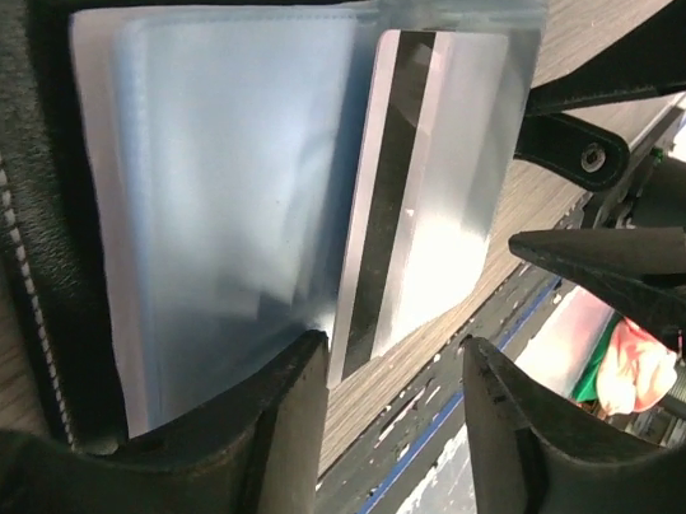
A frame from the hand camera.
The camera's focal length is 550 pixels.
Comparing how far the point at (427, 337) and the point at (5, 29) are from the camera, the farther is the point at (427, 337).
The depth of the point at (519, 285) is 318 mm.
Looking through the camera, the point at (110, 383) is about 109 mm away.
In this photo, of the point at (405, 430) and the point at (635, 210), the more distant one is the point at (635, 210).
